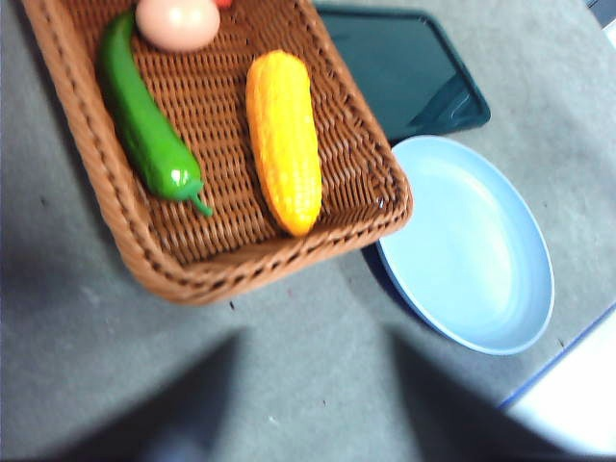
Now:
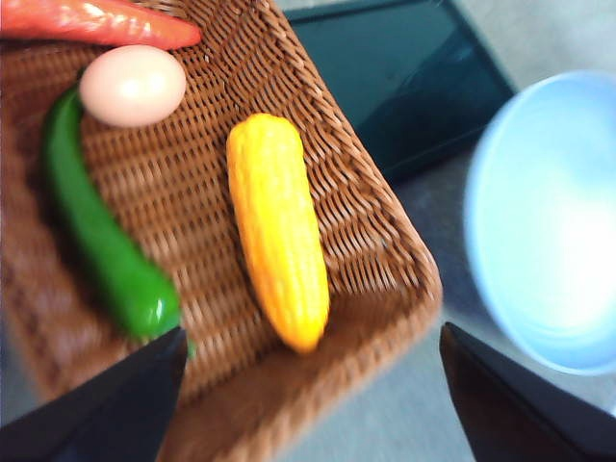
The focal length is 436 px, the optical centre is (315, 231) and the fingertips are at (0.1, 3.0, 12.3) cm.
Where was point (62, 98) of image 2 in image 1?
[119, 16]
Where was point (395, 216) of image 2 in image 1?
[379, 143]
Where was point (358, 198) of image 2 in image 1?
[351, 131]
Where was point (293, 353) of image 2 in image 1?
[288, 236]
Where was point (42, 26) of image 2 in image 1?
out of view
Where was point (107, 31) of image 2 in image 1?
out of view
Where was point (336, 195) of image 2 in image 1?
[333, 130]
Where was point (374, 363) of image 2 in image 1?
[356, 237]
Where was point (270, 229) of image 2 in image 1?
[280, 133]
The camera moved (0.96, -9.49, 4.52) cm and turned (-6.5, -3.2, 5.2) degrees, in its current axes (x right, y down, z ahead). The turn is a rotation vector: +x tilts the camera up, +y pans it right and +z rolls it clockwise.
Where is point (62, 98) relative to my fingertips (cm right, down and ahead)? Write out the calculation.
Same point in image 1: (119, 16)
Lens distortion: small
Without the rotation = (119, 16) rotated by (6.5, 3.2, -5.2) degrees = (115, -24)
Disparity in y = -24 − 98 = -122 px
Pixels from centre = -24 − 231 = -255 px
Depth = (focal length × move down − pixels from centre × move ahead) ÷ disparity = (436 × (-9.49) − (-255) × 4.52) ÷ (-122) = (-4137.64 − (-1152.6)) ÷ (-122) = -2985.04 ÷ (-122) = 24.5 cm
Right of the camera = (x − centre x) × depth ÷ focal length = (62 − 315) × 24.5 ÷ 436 = -14.2 cm
Down from the camera = (y − centre y) × depth ÷ focal length = (98 − 231) × 24.5 ÷ 436 = -7.5 cm
From the fingertips = (right, down, depth) − fingertips = (-14.2, -7.5, 24.5) − (0.1, 3.0, 12.3) = (-14.3, -10.5, 12.2) cm
Between the fingers? no
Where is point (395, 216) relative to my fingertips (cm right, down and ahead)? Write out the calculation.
Same point in image 1: (379, 143)
Lens distortion: small
Without the rotation = (379, 143) rotated by (6.5, 3.2, -5.2) degrees = (396, 82)
Disparity in y = 82 − 216 = -134 px
Pixels from centre = 82 − 231 = -149 px
Depth = (focal length × move down − pixels from centre × move ahead) ÷ disparity = (436 × (-9.49) − (-149) × 4.52) ÷ (-134) = (-4137.64 − (-673.48)) ÷ (-134) = -3464.16 ÷ (-134) = 25.9 cm
Right of the camera = (x − centre x) × depth ÷ focal length = (395 − 315) × 25.9 ÷ 436 = 4.8 cm
Down from the camera = (y − centre y) × depth ÷ focal length = (216 − 231) × 25.9 ÷ 436 = -0.9 cm
From the fingertips = (right, down, depth) − fingertips = (4.8, -0.9, 25.9) − (0.1, 3.0, 12.3) = (4.7, -3.9, 13.6) cm
Between the fingers? no
